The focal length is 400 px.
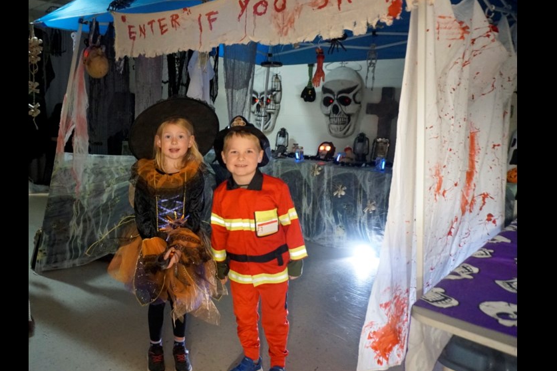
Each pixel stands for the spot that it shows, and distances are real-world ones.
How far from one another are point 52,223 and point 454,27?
3439 mm

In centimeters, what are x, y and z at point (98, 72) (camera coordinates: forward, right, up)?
(362, -166, 104)

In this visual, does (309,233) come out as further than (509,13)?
Yes

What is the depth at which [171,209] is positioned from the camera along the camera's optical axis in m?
2.08

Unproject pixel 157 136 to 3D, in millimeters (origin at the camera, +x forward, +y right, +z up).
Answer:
(2088, -644, 260)

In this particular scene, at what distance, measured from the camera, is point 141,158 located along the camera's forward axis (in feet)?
7.30

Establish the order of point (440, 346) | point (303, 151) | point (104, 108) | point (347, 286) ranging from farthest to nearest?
point (303, 151), point (104, 108), point (347, 286), point (440, 346)

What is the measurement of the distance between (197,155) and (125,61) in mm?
2528

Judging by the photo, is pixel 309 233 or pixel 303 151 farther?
pixel 303 151

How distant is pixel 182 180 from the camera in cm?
209

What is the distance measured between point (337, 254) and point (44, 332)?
270 centimetres

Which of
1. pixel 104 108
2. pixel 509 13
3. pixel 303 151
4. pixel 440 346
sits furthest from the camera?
pixel 303 151

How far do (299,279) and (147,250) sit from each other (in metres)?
1.78

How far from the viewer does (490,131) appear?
2830 millimetres

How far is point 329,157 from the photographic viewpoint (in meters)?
4.89

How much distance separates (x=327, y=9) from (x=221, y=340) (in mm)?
2050

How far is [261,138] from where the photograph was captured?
2.04 meters

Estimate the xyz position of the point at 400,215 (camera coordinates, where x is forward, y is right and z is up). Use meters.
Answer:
(1.95, 0.60, -0.14)

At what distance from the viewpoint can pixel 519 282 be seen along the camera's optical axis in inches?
30.6

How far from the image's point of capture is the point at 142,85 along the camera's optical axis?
146 inches

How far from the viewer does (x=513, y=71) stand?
109 inches

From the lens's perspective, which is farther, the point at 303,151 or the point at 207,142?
the point at 303,151

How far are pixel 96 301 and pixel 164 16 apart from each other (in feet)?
7.00
